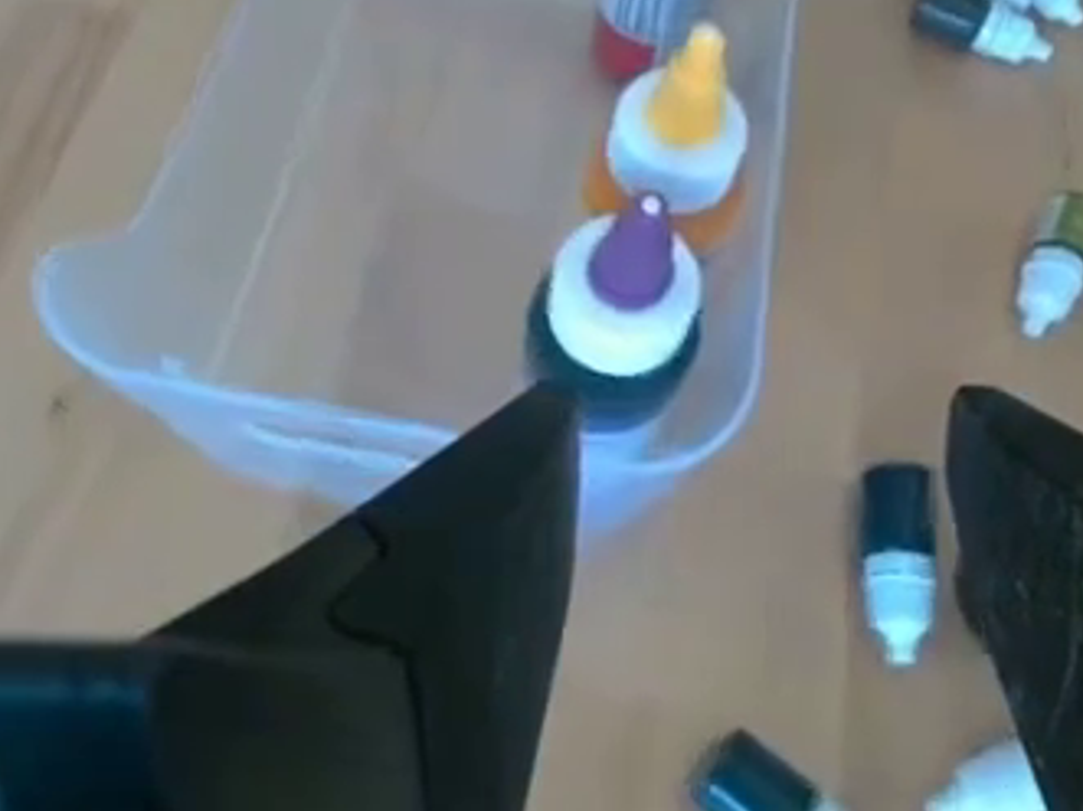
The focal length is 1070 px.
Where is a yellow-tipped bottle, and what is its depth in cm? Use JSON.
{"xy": [672, 155], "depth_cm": 20.8}
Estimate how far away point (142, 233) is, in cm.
26.1
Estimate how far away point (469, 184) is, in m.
0.314
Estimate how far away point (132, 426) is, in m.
0.266
